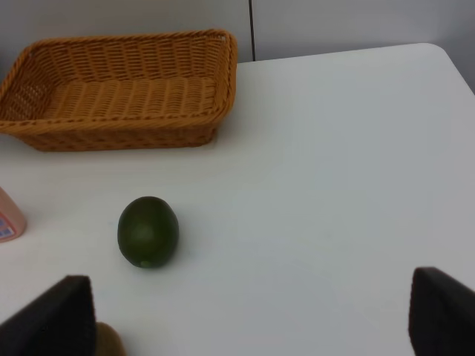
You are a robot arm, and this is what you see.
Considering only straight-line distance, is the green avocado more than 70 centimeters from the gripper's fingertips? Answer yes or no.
no

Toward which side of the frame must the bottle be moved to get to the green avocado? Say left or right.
right

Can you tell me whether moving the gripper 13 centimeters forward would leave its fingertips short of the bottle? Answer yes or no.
yes

